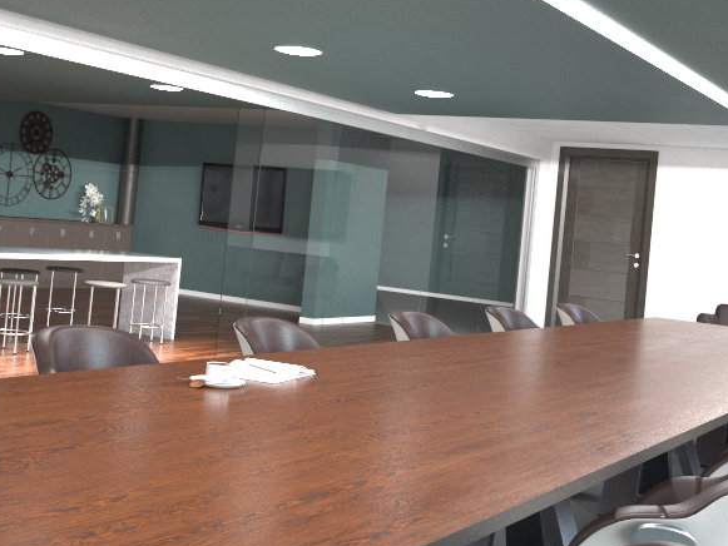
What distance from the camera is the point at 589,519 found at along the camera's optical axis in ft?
15.9

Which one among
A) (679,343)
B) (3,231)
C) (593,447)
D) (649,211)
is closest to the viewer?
(593,447)

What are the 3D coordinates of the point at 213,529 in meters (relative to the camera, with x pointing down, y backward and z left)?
(0.37, -1.64, 0.22)

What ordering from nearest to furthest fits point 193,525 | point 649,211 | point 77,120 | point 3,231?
point 193,525, point 649,211, point 3,231, point 77,120

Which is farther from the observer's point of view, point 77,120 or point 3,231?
point 77,120

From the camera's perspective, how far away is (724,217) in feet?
35.8

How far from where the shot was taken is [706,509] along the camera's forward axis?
88.7 inches

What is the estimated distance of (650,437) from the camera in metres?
2.80

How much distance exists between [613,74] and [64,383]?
3770 mm

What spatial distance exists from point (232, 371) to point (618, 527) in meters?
1.21

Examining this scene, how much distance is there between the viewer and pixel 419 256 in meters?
9.60

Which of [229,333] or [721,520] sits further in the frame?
[229,333]

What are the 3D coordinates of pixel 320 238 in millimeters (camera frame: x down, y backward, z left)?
(-257, -8217, 326)

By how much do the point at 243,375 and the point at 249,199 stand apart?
4428 millimetres

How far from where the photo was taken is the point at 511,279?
1142cm

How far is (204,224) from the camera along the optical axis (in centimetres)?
1402

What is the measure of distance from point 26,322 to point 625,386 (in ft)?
23.2

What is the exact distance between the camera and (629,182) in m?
11.4

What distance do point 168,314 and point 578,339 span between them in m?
4.99

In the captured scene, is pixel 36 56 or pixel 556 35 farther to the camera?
pixel 36 56

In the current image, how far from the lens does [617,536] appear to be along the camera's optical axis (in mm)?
2326

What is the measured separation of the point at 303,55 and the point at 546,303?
6.43 meters

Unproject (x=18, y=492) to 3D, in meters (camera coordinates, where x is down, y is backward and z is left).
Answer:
(0.34, -1.72, 0.53)
